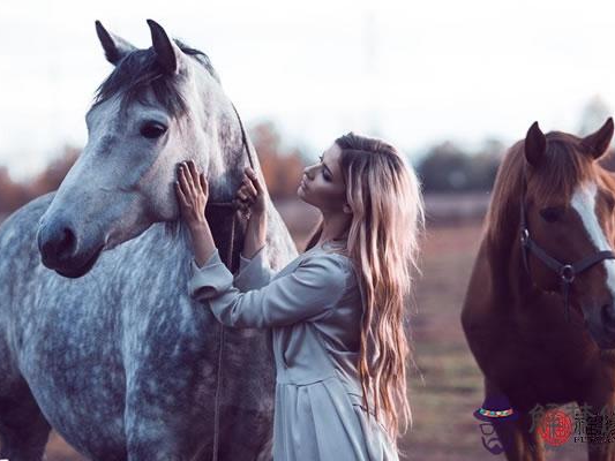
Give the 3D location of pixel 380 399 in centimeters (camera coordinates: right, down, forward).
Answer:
(20, 46, 463)

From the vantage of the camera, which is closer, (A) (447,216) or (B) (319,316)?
(B) (319,316)

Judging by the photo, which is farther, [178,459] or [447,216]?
[447,216]

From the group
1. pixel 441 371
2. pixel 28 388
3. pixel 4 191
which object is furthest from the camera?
pixel 4 191

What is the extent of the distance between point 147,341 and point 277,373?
0.54 m

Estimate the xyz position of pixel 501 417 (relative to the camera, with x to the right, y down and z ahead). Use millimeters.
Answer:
(826, 799, 7258)

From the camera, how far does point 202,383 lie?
4981 mm

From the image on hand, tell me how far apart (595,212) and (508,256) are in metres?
0.91

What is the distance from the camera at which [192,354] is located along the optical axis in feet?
16.4

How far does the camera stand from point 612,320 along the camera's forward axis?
6147mm

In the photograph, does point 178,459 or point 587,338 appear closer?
point 178,459

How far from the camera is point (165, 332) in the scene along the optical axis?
5090 millimetres

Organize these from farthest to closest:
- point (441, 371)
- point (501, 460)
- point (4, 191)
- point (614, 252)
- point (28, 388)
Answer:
1. point (4, 191)
2. point (441, 371)
3. point (501, 460)
4. point (28, 388)
5. point (614, 252)

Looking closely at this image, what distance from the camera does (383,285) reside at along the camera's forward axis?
4.58 m

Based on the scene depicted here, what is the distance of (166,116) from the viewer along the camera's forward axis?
4.43 m

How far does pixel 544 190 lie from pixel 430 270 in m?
26.3

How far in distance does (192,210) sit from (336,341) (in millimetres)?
528

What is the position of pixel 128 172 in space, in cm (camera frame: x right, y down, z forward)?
(-46, -15, 437)

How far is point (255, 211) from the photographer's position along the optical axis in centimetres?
501

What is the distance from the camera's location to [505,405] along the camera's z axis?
732 centimetres

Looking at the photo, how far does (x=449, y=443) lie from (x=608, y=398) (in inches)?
210

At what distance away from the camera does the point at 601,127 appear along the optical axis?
22.7 feet

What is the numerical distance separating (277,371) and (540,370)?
8.52 feet
